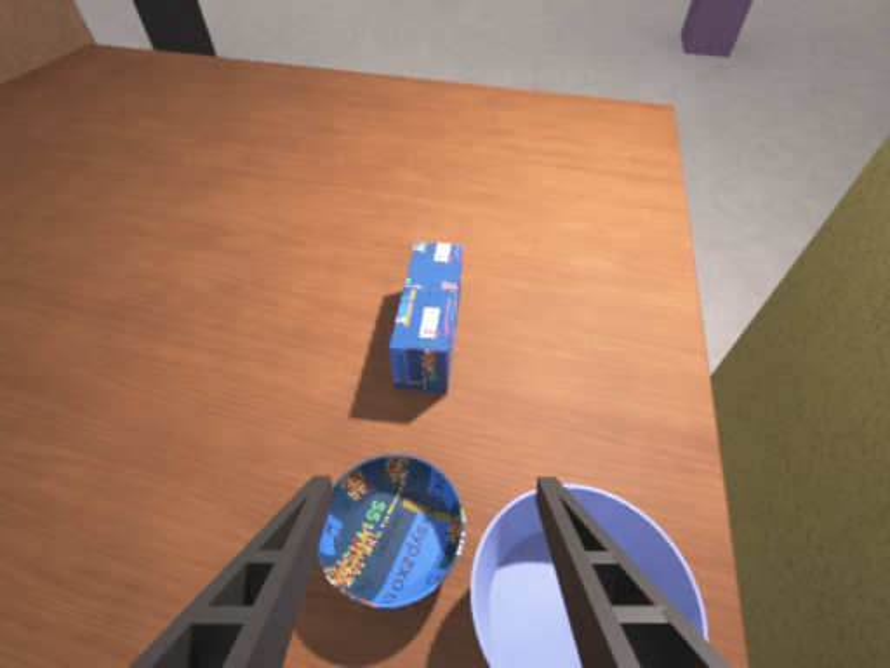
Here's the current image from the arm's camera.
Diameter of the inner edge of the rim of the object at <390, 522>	8.0 cm
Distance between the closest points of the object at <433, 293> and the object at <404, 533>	6.5 cm
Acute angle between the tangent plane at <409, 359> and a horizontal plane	90°
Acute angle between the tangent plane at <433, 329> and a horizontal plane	0°
